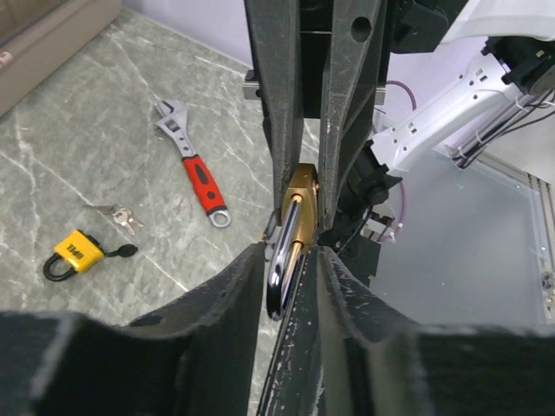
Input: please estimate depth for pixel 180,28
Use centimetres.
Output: Maybe 81 cm.
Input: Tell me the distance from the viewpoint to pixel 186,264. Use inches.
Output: 21 in from the camera.
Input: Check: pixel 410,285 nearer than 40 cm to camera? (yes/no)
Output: no
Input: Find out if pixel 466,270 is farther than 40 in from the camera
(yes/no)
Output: no
